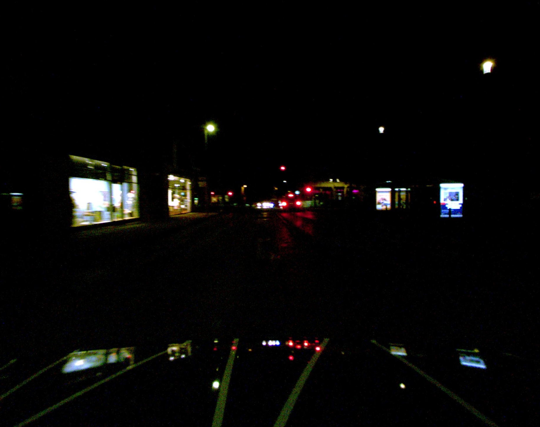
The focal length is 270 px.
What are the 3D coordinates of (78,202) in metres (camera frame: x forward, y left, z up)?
(12.11, 9.53, 0.53)

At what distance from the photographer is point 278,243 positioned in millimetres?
10119

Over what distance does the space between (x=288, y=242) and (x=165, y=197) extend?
46.9 feet

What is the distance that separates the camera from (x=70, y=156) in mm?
10488

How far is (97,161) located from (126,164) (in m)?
2.81

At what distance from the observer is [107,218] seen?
47.4ft

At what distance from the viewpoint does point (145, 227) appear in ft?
46.3

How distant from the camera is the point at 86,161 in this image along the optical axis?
1285 centimetres

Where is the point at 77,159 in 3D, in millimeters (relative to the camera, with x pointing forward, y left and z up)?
(11857, 9463, 2635)

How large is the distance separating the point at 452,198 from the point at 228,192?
1869 inches

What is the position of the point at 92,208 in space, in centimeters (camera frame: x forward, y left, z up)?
(1320, 955, 27)

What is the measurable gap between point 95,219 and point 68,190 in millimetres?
2683

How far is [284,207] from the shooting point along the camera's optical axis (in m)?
30.3

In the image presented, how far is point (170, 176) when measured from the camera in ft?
71.8

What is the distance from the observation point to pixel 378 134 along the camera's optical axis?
160 ft

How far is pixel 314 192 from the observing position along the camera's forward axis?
4695 cm
